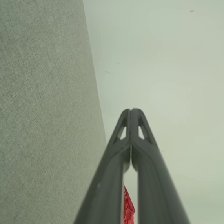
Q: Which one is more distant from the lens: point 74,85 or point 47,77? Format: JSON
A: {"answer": "point 74,85"}
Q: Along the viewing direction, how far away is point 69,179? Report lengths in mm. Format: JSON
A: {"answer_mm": 321}
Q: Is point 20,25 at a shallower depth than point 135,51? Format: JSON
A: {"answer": true}
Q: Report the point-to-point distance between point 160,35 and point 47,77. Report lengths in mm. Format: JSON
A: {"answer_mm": 347}
